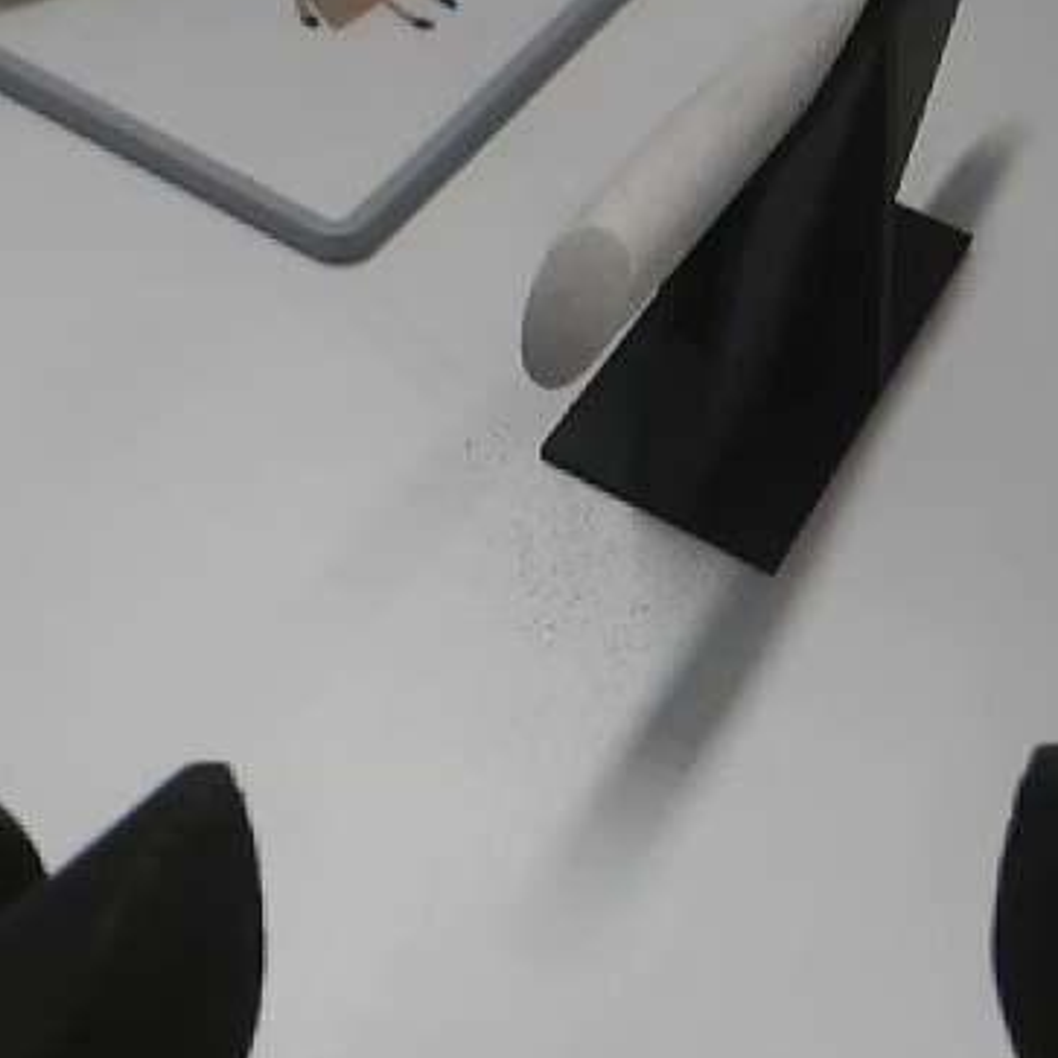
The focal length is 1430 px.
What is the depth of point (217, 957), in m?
0.104
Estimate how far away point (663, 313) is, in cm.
34.5
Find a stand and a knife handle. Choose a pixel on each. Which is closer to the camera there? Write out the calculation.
Stand: pixel (738, 444), depth ≈ 42.1 cm
Knife handle: pixel (695, 176), depth ≈ 27.8 cm
Comparison: 27.8 < 42.1
Closer to the camera: knife handle
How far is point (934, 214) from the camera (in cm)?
49.2
